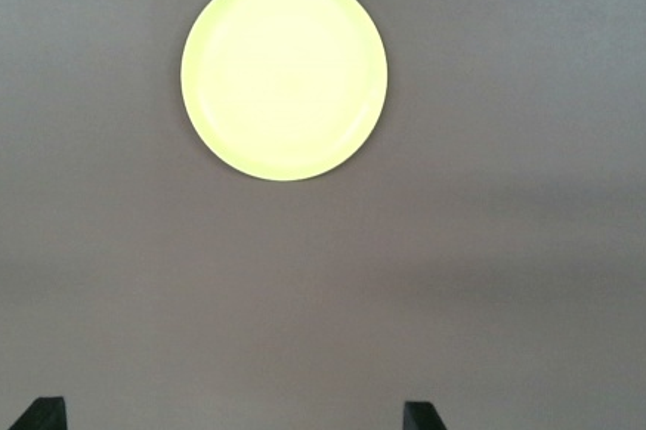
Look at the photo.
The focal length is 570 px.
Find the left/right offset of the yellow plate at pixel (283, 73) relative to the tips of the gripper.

Roughly 0.018 metres to the right.

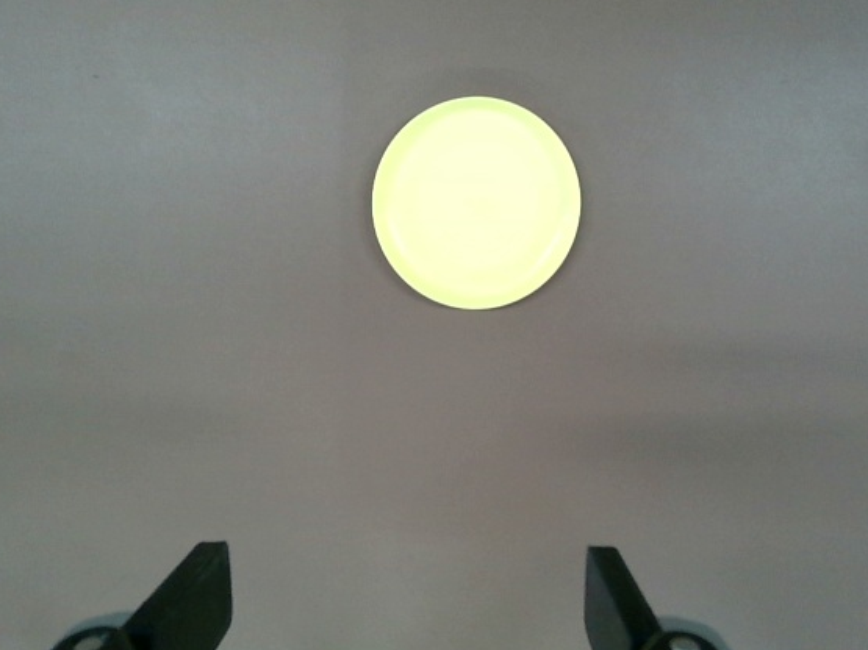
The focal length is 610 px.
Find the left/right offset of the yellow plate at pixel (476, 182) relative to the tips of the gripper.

Roughly 0.034 metres to the right.

